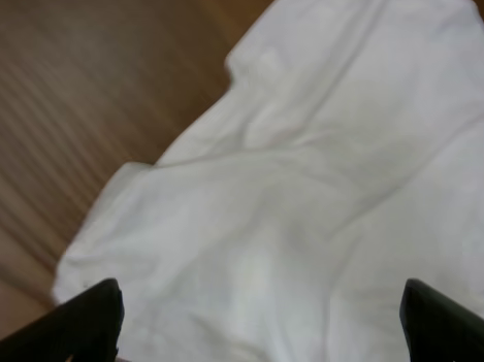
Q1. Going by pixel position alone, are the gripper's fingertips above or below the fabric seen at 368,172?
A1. below

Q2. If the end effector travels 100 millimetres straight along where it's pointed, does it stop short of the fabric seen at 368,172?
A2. yes

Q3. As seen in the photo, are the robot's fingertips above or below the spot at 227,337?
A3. above

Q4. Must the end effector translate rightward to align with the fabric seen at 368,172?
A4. yes

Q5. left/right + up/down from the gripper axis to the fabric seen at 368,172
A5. right 101 millimetres, then down 67 millimetres

